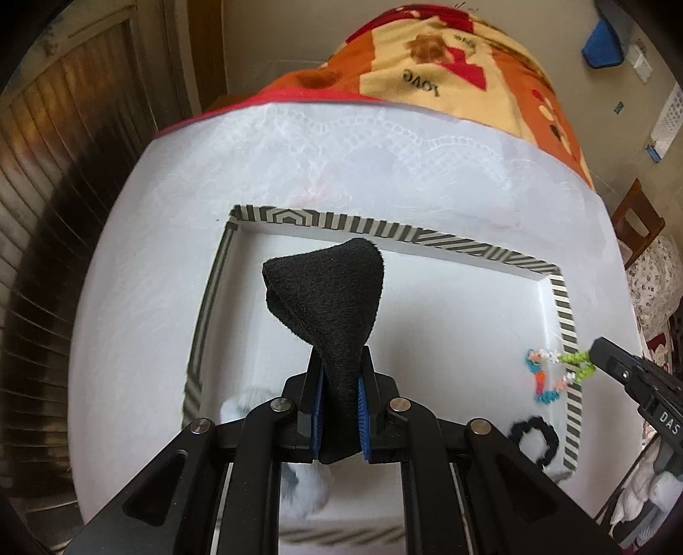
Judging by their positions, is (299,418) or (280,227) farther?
(280,227)

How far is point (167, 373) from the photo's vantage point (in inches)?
6.16

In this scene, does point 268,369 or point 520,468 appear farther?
point 268,369

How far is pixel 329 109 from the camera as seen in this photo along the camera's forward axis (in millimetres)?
223

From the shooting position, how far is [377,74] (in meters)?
0.227

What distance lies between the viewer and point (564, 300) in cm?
20.6

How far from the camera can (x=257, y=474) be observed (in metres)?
0.046

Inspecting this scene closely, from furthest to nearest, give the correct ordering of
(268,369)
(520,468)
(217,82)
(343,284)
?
(217,82) > (268,369) > (343,284) > (520,468)

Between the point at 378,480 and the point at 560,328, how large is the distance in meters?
0.234

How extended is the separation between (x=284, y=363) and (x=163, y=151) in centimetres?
26.7

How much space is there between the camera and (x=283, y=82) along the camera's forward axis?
217 mm

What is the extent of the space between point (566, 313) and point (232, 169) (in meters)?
0.367

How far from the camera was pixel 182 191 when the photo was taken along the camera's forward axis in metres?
0.209

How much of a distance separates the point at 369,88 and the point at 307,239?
7.52 inches

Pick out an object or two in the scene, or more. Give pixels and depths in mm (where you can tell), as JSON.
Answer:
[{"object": "bench", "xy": [141, 264], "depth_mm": 182}, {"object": "black band", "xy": [329, 294]}, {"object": "tray", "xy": [273, 220], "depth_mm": 197}]

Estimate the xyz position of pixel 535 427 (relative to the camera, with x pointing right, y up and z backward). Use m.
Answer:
(0.184, -0.135, -0.172)

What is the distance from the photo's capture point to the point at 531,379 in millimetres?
198

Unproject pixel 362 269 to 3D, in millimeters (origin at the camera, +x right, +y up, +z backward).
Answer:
(8, 7, -104)
